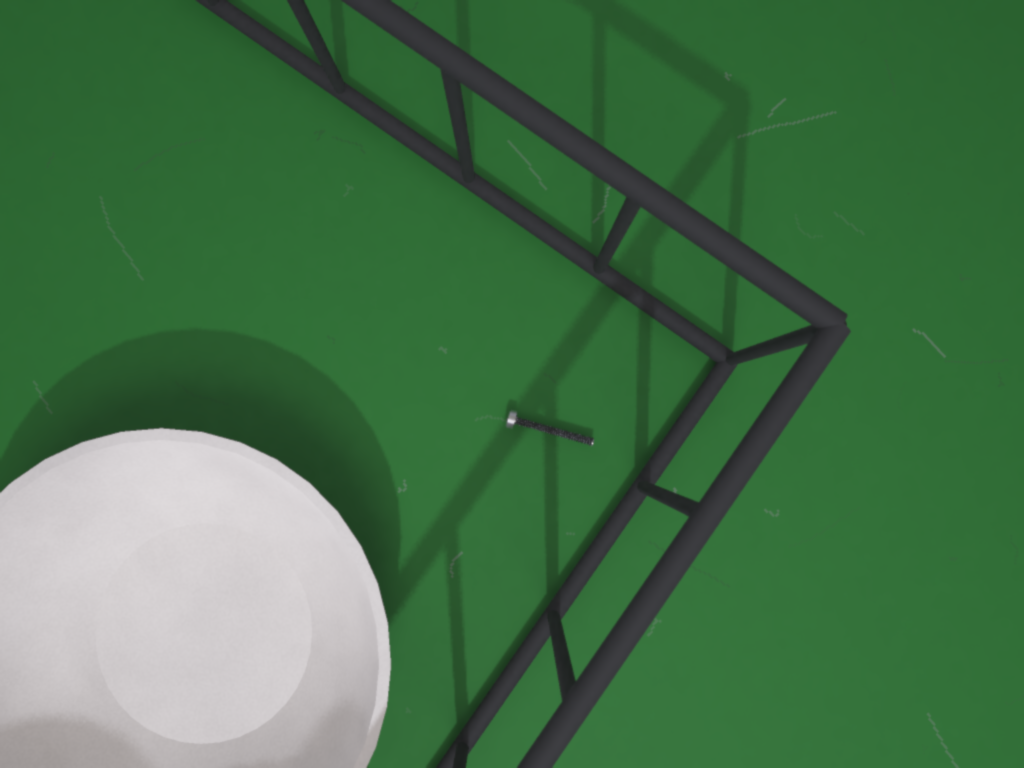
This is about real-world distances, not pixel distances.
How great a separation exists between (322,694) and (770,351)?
6.25 inches

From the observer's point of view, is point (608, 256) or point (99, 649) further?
point (99, 649)

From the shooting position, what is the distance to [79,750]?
0.227 metres

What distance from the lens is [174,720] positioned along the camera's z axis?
0.237 metres

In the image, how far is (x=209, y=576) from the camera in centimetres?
23.9

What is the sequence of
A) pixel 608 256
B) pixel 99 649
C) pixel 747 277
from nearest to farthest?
pixel 747 277, pixel 608 256, pixel 99 649

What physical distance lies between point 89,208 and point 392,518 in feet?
0.449

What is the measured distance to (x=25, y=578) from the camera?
0.736ft

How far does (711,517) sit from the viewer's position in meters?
0.156

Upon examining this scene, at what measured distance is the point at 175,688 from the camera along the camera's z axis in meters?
0.238

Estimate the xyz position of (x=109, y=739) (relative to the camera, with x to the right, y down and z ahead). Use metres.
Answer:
(-0.118, 0.104, 0.232)

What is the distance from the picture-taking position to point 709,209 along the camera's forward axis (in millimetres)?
249

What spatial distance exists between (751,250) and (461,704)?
0.161 meters

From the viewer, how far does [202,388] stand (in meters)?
0.247

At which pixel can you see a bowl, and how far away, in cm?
[184,613], 23.9 cm

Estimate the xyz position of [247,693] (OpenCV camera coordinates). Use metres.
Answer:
(-0.079, 0.093, 0.237)

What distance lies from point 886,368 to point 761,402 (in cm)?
4.0

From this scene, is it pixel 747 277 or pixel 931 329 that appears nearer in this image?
pixel 747 277
